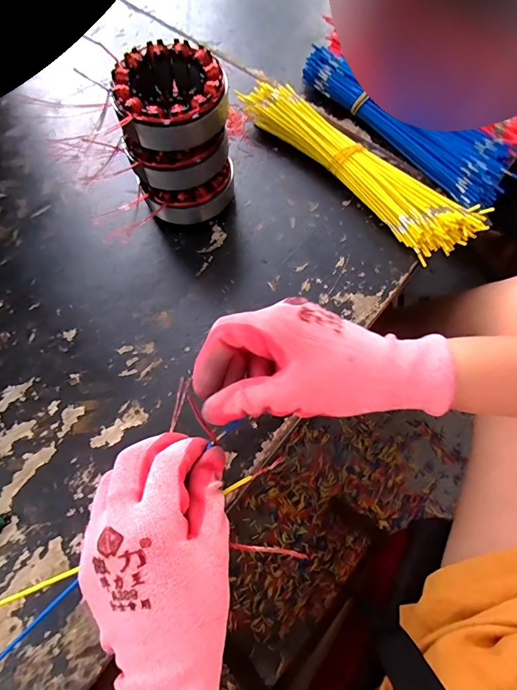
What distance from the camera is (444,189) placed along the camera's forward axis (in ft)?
1.335

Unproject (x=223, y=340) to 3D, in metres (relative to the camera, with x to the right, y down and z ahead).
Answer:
(-0.022, -0.003, 0.245)

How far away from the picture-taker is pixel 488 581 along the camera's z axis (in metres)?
0.353

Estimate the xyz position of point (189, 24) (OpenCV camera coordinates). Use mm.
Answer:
(-85, -393, 495)

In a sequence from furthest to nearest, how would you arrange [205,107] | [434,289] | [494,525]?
[434,289]
[494,525]
[205,107]

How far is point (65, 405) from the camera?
1.066ft

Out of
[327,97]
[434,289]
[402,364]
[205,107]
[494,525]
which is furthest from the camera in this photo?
[434,289]

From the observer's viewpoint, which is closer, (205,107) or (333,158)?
(205,107)

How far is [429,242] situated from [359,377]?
0.212 m

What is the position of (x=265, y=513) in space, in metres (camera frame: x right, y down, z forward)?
(0.014, 0.339, 0.811)

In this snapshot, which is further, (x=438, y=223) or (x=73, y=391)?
(x=438, y=223)

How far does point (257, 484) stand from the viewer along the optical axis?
82.7 cm

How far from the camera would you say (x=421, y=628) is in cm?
37.8

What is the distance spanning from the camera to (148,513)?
20.1 centimetres

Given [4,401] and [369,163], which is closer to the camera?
[4,401]

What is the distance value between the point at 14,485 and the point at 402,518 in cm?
74.4

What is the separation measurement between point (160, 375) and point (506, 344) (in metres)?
0.247

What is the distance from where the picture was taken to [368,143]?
429 mm

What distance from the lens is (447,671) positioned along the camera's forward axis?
29.7 centimetres

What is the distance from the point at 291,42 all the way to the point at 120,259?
0.356m

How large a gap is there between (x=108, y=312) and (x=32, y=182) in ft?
0.582

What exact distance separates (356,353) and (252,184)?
25.8 cm

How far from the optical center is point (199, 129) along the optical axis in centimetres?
31.4
